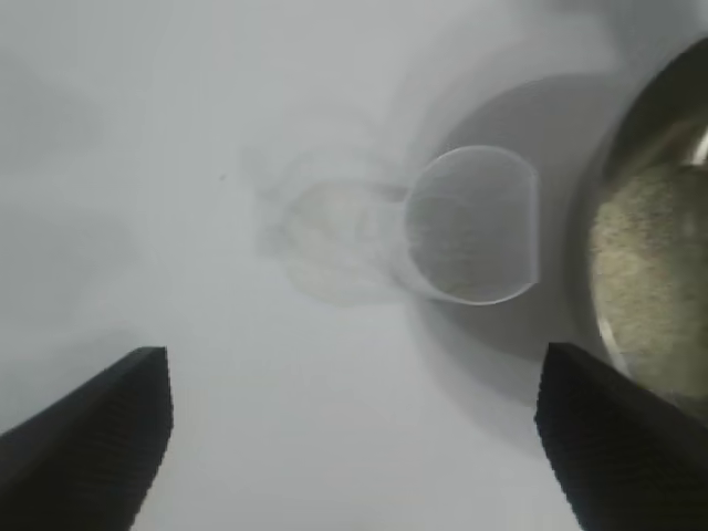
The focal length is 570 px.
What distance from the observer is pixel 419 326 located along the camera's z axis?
0.339 metres

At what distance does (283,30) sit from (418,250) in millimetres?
157

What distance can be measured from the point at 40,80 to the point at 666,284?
38.5 cm

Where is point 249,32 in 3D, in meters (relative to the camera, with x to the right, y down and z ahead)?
(-0.067, -0.132, 0.347)

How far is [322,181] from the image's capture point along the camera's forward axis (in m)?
0.344

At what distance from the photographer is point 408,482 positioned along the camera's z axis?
32.8 centimetres

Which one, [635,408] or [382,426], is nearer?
[635,408]

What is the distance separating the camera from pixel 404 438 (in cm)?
33.1

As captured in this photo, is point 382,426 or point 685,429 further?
point 382,426

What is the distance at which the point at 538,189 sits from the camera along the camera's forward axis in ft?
1.176

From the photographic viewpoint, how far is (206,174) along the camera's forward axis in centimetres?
33.7

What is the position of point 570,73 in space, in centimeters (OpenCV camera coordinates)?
(13.4, -11.3, 36.8)

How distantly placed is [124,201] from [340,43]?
0.160 m

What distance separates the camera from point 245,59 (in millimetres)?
346

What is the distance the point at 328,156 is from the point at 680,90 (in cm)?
20.1

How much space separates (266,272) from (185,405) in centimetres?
8.6

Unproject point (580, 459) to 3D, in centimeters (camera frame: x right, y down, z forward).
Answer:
(4.0, 3.8, 10.5)

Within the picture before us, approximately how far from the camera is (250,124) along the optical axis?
0.342 meters

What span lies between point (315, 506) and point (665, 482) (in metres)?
0.273

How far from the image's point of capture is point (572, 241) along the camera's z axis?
34.7 cm

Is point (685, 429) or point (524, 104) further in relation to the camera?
point (524, 104)
